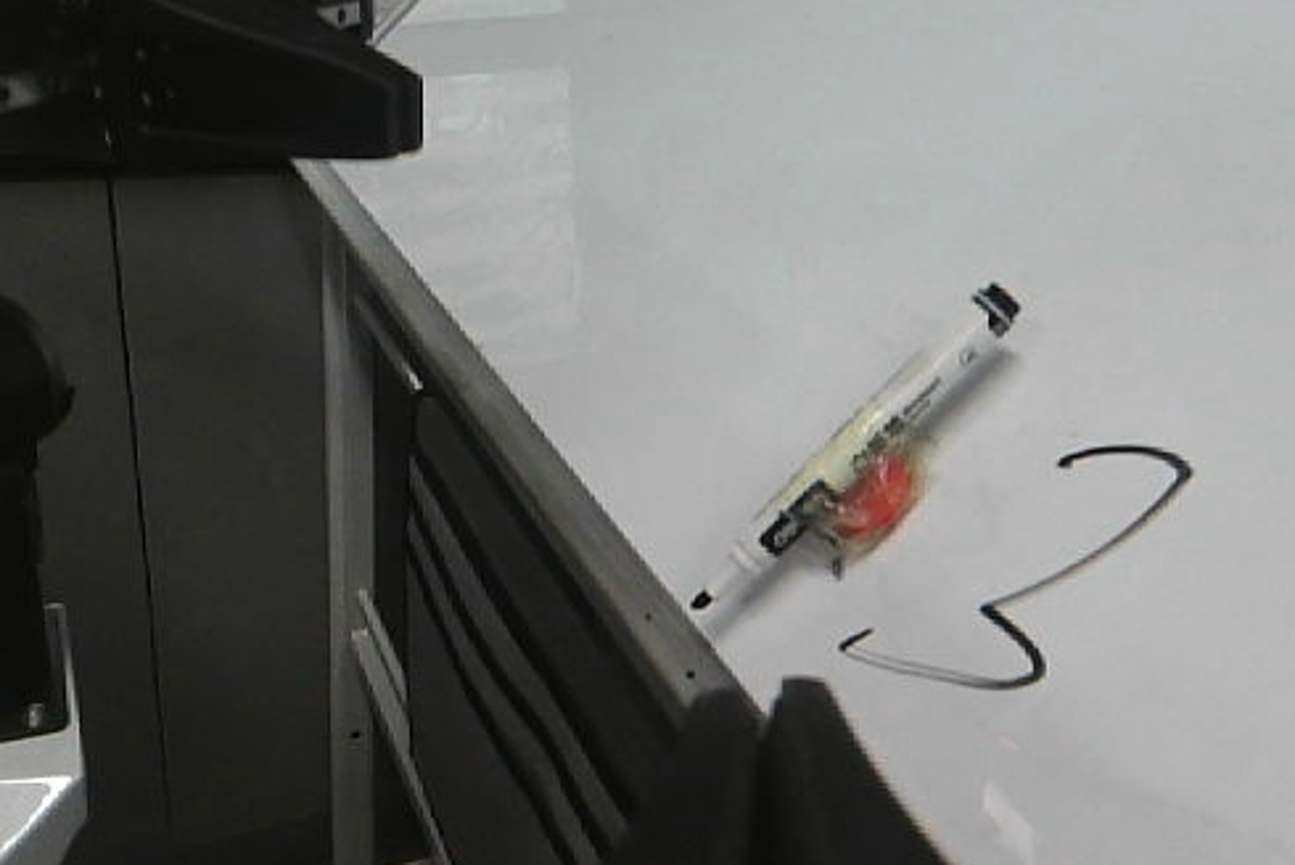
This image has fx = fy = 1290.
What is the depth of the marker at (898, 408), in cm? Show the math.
Actual size ≈ 13.5 cm
Opposite edges: (697, 610), (1009, 298)
Apparent size = √((1009 - 697)² + (610 - 298)²) = 441 px
Distance = focal length × actual size / apparent size = 1290 × 13.5 / 441 = 39.5 cm
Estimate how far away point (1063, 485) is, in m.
0.366
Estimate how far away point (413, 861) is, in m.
1.339
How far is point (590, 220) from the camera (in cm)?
59.8
